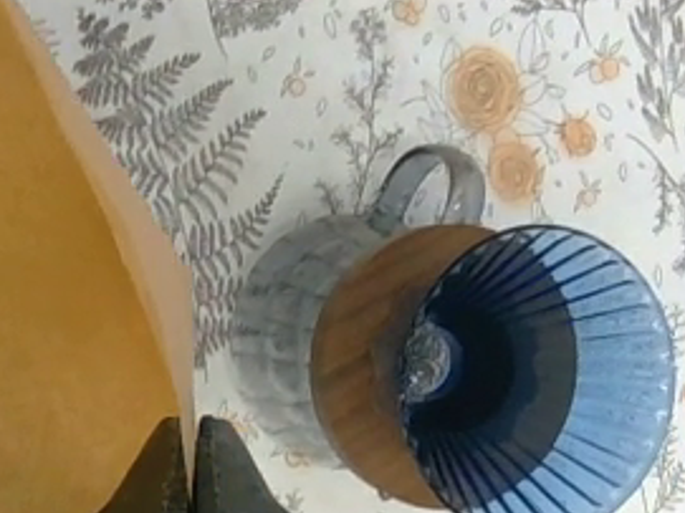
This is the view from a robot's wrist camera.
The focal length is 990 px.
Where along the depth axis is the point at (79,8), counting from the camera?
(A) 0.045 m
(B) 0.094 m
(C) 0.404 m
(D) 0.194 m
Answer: (C) 0.404 m
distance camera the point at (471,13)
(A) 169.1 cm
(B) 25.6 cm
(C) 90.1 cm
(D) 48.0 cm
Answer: (D) 48.0 cm
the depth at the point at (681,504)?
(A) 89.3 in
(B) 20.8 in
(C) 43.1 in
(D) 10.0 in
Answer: (B) 20.8 in
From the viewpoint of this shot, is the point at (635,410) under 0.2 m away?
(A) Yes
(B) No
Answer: (B) No
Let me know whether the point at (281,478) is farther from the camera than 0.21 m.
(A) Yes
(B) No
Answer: (A) Yes
